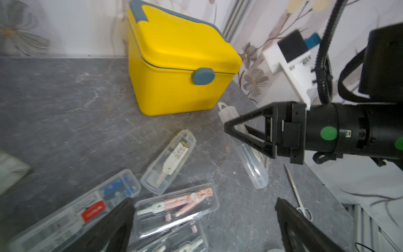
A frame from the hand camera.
How far off is the pink-compass case seen at <176, 207> from the hand's fingertips? Answer in a sentence. Answer: The Euclidean distance from the gripper fingertips to the pink-compass case seen at <176, 207> is 162 millimetres.
